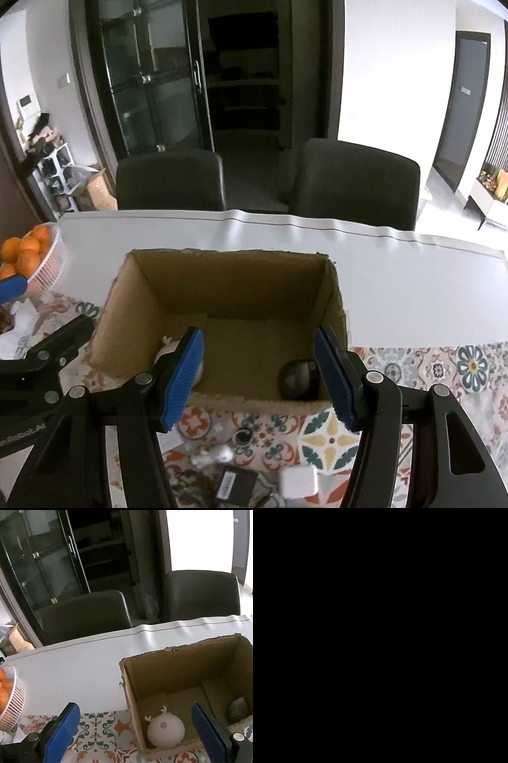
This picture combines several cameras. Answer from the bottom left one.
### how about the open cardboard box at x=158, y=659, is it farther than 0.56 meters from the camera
no

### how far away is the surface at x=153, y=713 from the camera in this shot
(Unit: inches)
around 12.0 inches

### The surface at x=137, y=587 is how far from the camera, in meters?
around 1.568 meters

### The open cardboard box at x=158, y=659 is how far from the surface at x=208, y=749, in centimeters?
around 19.0 centimeters

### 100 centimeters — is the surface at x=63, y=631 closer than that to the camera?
yes

